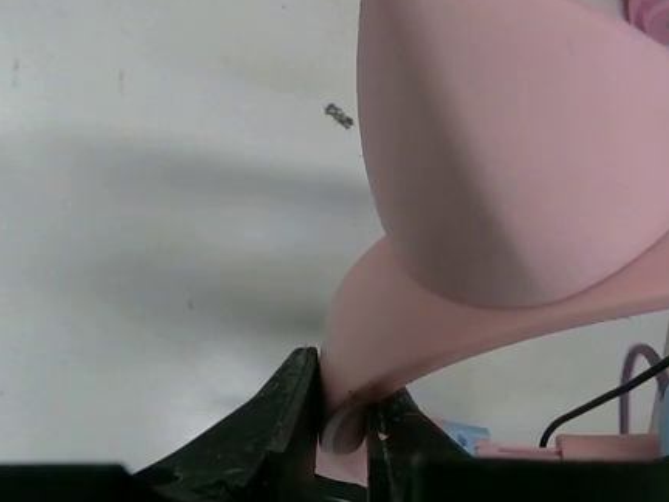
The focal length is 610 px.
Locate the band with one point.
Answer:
(384, 361)

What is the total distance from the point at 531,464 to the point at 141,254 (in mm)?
449

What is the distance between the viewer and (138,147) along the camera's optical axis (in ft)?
1.465

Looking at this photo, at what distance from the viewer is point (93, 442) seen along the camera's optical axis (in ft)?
1.489

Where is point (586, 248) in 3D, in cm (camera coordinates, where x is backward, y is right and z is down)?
(-8.5, 3.6, 0.0)

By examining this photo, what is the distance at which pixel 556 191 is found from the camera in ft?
0.277

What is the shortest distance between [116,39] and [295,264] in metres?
0.211

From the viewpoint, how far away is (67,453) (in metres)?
0.445

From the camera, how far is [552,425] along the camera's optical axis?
703 mm

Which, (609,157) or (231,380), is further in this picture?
(231,380)

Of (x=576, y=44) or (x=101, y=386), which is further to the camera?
(x=101, y=386)

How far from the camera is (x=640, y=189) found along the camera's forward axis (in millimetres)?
82

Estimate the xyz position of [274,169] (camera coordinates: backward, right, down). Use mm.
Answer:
(-499, -47, -64)

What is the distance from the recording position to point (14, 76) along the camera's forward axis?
1.329 feet

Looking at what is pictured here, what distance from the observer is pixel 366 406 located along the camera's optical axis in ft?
0.386

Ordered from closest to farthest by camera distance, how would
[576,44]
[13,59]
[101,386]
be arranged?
1. [576,44]
2. [13,59]
3. [101,386]

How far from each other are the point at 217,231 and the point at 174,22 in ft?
0.499

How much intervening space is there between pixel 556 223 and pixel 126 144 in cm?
40.5

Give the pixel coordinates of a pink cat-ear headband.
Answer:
[524, 169]
